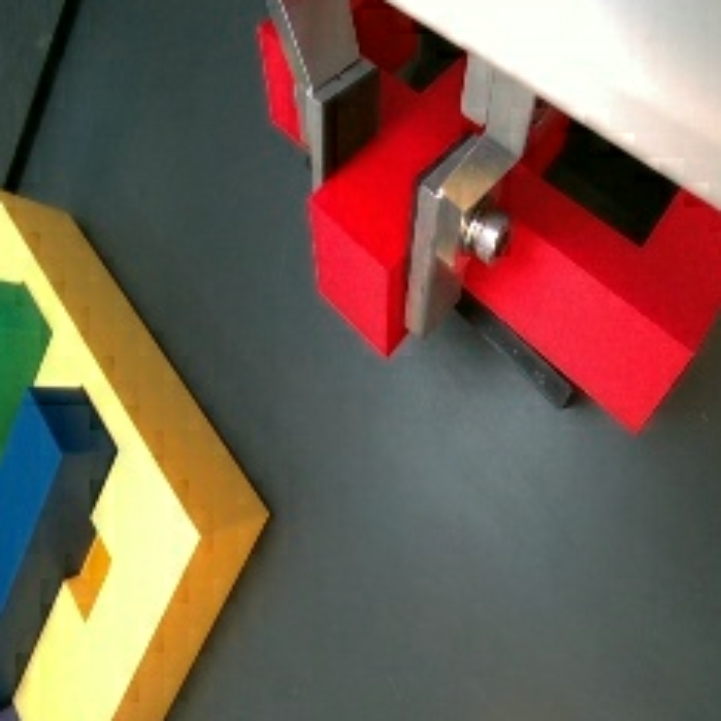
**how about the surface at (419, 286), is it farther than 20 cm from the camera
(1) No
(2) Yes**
1

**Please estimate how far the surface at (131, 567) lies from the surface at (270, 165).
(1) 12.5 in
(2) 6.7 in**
2

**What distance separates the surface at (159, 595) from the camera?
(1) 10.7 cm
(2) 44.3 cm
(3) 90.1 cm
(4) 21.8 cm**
4

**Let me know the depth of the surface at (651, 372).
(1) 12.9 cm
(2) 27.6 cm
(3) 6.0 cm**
1

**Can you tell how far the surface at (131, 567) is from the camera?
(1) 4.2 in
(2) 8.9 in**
2

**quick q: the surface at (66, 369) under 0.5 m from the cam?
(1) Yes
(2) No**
1

